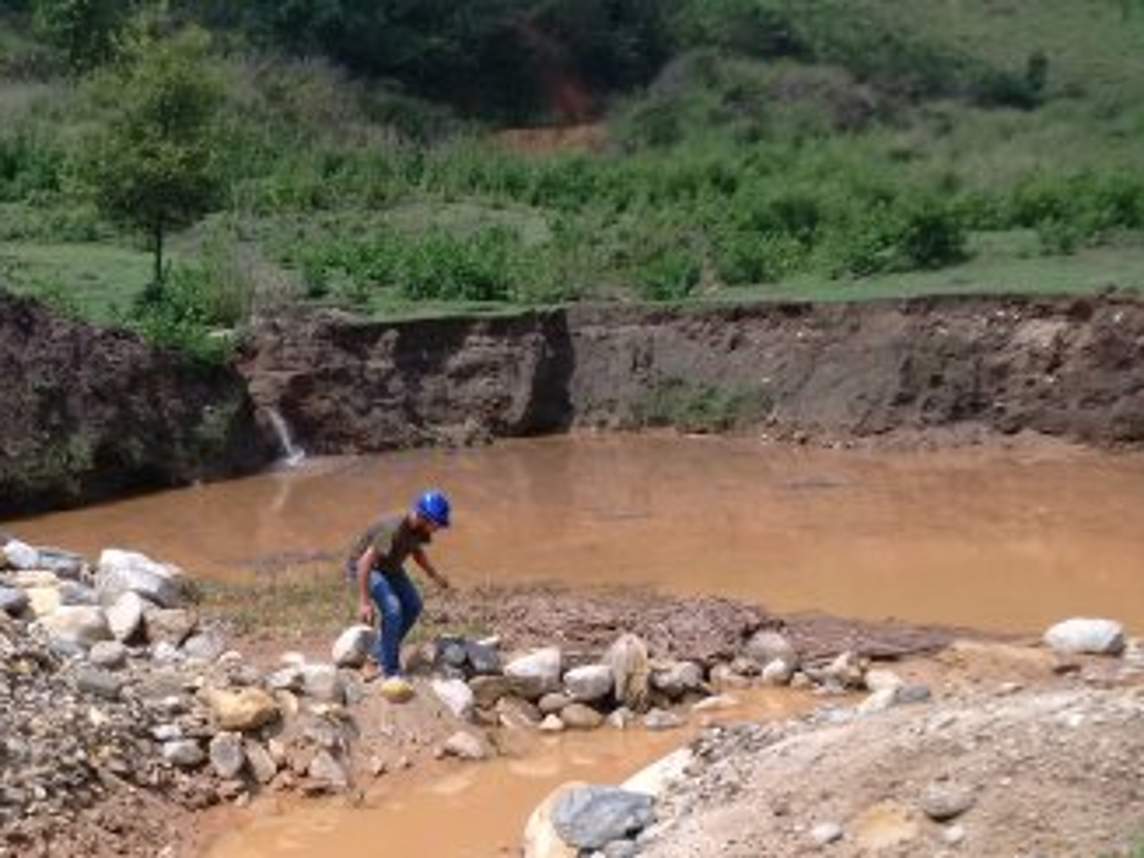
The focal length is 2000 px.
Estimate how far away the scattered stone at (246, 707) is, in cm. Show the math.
Endpoints: (205, 708), (281, 708)
Actual size ≈ 37.2 cm
Size in pixels = 281 − 205 = 76 px
Depth = focal length × actual size / size in pixels = 2000 × 37.2 / 76 = 978.9 cm
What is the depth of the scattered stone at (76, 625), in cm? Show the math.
Endpoints: (36, 621), (107, 621)
Actual size ≈ 36.9 cm
Size in pixels = 107 − 36 = 71 px
Depth = focal length × actual size / size in pixels = 2000 × 36.9 / 71 = 1039.4 cm
